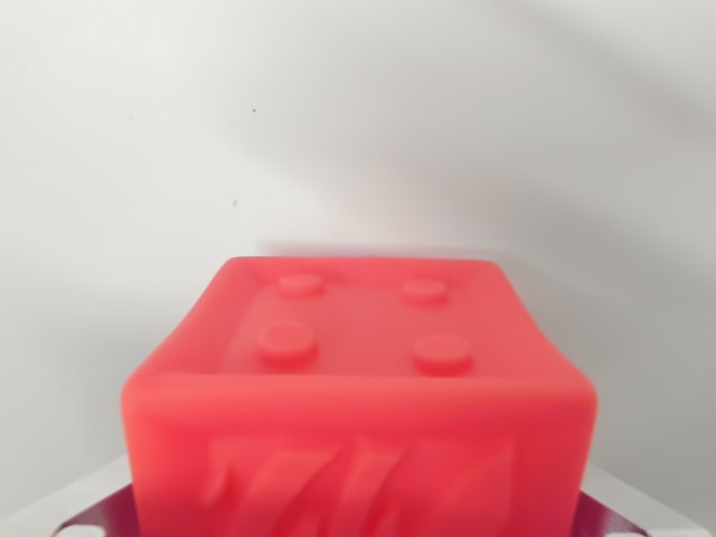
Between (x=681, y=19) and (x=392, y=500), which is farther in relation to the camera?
(x=681, y=19)

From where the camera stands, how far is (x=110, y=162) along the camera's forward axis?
12.4cm

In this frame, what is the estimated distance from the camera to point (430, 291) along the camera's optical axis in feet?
0.306

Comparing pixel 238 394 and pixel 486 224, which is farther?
pixel 486 224

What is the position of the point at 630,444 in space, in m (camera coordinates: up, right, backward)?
(-0.044, 0.066, -0.143)

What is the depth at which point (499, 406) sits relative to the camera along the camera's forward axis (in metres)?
0.068

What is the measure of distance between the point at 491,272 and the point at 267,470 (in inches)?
2.24

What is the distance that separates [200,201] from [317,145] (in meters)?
0.029

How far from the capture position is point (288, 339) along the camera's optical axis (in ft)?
0.247

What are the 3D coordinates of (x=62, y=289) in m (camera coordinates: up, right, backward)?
(-0.004, -0.070, -0.132)

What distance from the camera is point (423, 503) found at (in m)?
0.073

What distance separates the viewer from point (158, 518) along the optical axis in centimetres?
7.4

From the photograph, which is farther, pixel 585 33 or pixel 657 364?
pixel 657 364

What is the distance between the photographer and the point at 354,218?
0.416ft

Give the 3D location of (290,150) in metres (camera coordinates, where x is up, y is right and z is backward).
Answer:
(0.026, -0.016, -0.123)

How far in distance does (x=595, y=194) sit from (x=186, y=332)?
9.2 centimetres

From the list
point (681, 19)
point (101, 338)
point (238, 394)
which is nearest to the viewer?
point (238, 394)

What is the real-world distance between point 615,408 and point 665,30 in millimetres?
86

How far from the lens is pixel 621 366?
137 millimetres

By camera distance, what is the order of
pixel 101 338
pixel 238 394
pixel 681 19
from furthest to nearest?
pixel 101 338 > pixel 681 19 > pixel 238 394

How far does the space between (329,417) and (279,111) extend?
7.5 centimetres

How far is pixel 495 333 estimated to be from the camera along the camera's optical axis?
8.3 cm
